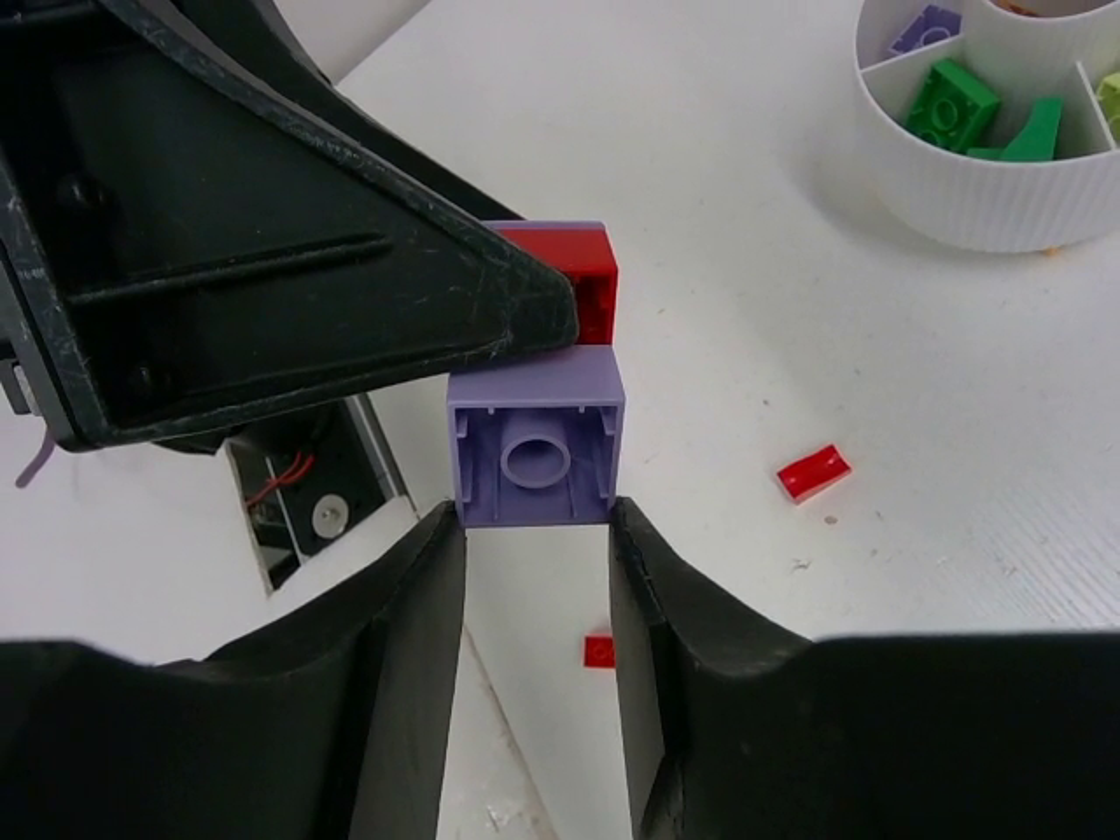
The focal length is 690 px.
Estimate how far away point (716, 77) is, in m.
0.44
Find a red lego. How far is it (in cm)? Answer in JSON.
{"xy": [807, 476], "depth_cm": 34.4}
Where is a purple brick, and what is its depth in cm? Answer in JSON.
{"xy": [538, 420], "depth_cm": 13.0}
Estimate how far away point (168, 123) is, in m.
0.11
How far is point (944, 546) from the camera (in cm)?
32.1
